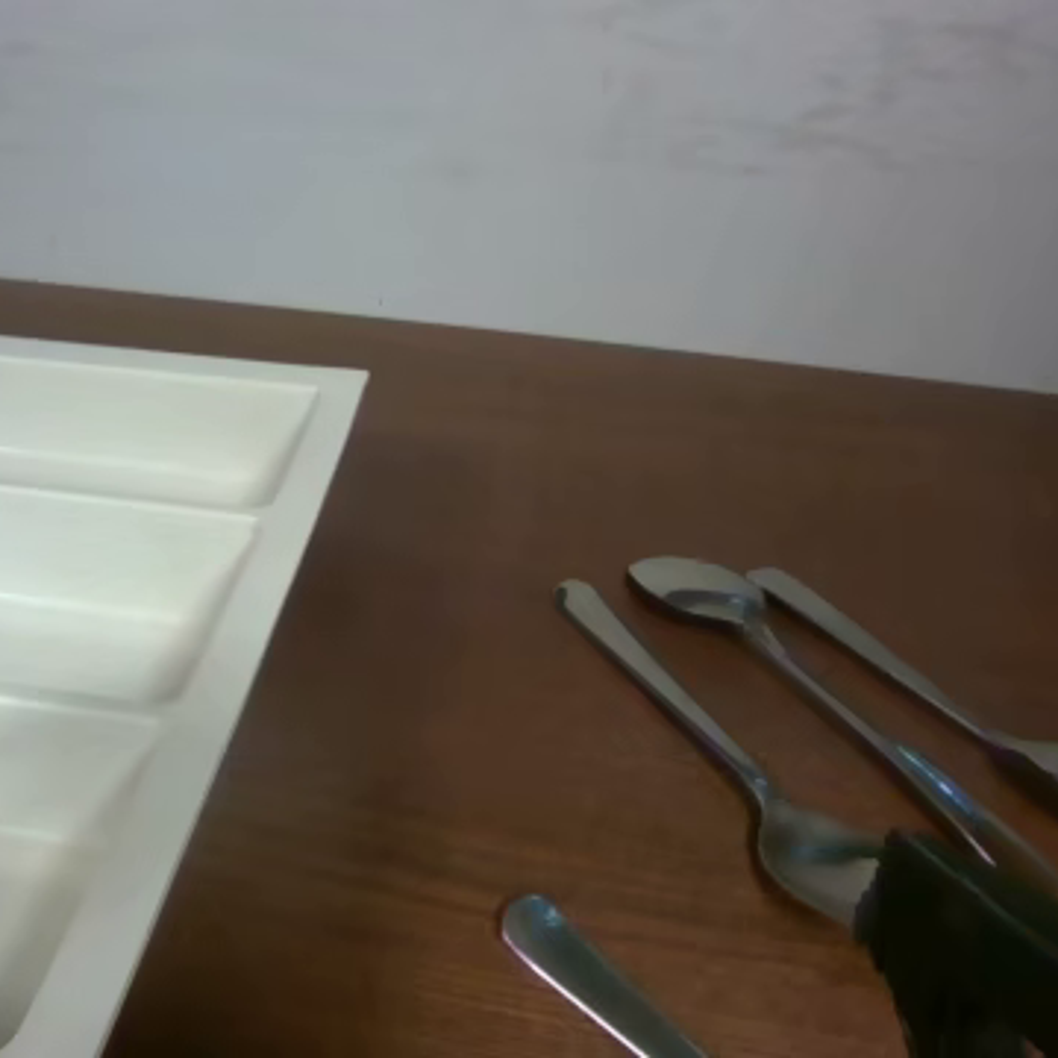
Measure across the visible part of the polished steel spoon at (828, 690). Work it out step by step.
Actual size ≈ 16.9 cm
Edge pixels: (663, 560), (1048, 864)
Size in the image = √((1048 - 663)² + (864 - 560)²) = 491 px
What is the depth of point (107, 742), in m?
0.271
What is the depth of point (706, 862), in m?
0.290
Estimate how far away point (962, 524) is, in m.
0.450
